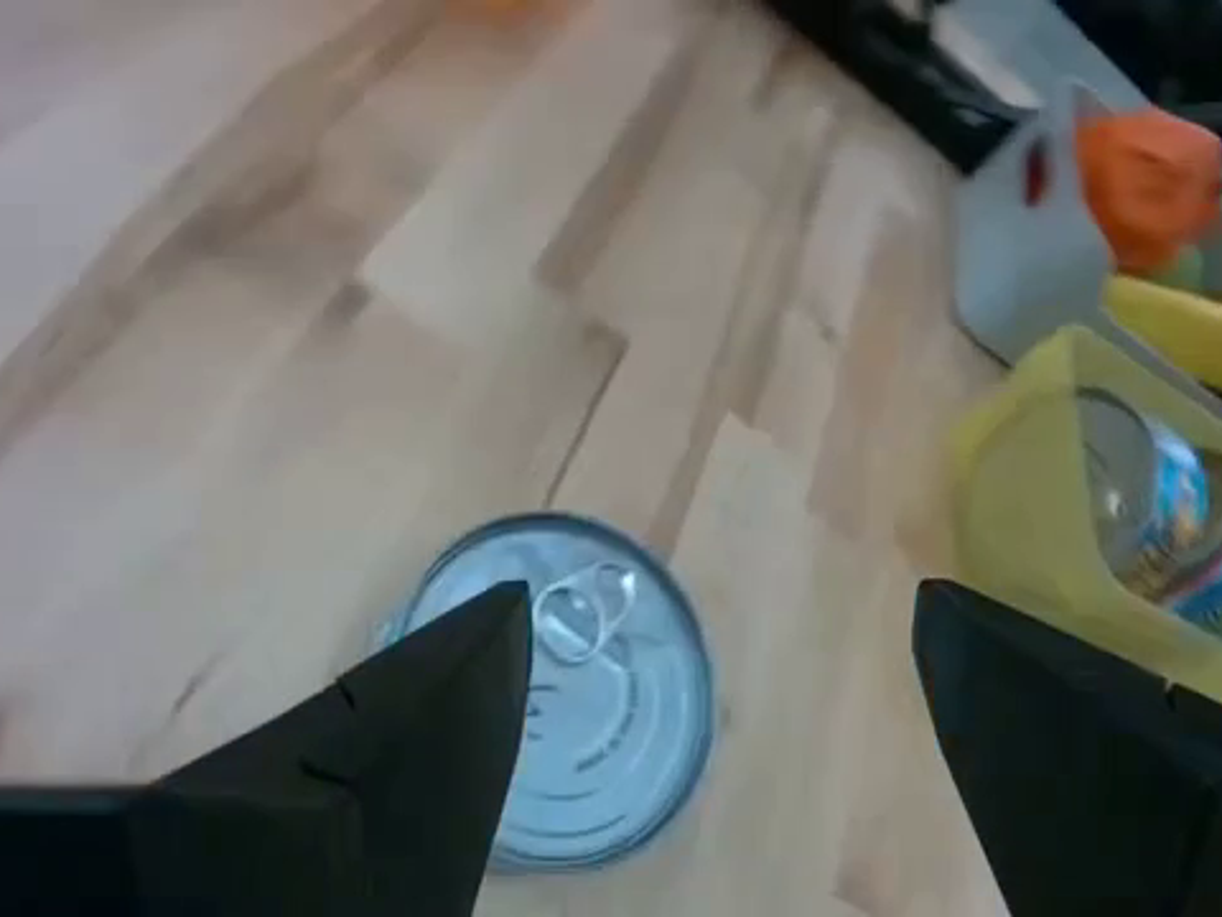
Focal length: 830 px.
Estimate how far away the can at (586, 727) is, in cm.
20.0
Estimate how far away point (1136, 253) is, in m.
0.374
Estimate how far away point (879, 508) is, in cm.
33.4
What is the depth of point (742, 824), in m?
0.243
